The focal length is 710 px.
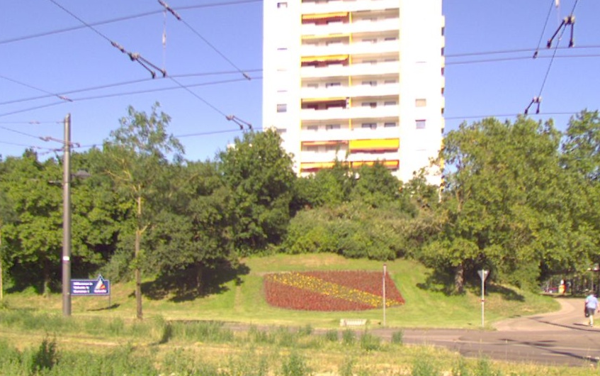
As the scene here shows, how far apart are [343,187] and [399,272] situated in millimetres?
14350

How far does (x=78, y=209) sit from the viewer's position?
178 feet

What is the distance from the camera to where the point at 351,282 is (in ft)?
159

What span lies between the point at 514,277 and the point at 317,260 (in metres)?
17.5

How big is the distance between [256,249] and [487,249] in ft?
59.2

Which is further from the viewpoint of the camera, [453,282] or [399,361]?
[453,282]

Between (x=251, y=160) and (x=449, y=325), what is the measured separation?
864 inches

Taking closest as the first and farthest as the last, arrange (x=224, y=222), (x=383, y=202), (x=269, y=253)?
(x=224, y=222), (x=269, y=253), (x=383, y=202)

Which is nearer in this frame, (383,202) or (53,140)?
(53,140)

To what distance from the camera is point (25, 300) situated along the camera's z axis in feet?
189

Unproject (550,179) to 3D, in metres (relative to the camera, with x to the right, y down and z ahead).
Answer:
(28.13, -0.77, 79.92)

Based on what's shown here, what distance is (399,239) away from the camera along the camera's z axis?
5315cm

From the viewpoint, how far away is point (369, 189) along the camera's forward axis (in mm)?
62430

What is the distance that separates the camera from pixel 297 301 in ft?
146

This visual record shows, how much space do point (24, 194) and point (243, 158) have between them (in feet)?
55.0

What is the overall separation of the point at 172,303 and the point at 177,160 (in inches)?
899

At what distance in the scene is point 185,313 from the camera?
4414 centimetres

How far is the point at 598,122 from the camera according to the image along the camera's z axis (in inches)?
2921

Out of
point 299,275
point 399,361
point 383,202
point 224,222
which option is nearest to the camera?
point 399,361

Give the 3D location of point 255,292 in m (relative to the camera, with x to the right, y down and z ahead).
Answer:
(-3.02, 6.89, 47.33)

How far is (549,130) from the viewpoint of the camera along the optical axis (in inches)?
2996

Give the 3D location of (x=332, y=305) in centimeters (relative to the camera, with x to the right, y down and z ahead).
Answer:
(202, 705, 4311)

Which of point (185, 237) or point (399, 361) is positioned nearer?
point (399, 361)
